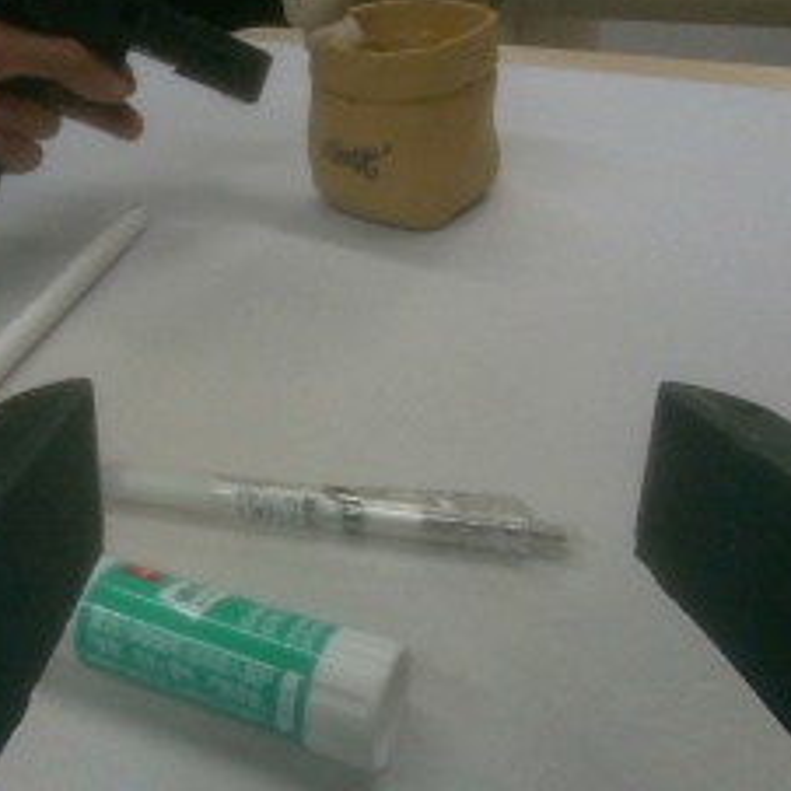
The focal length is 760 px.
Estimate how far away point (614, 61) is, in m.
0.51
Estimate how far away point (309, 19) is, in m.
0.30
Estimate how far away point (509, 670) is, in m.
0.17
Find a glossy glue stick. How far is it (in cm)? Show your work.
Position in the image: (236, 649)
Edge pixels: (219, 713), (264, 603)
Span in the image = sqrt((264 - 219)**2 + (713 - 603)**2) = 119 px
True span ~ 2.4 cm
Depth = focal length * true span / span in the image = 760 * 2.4 / 119 = 15.3 cm
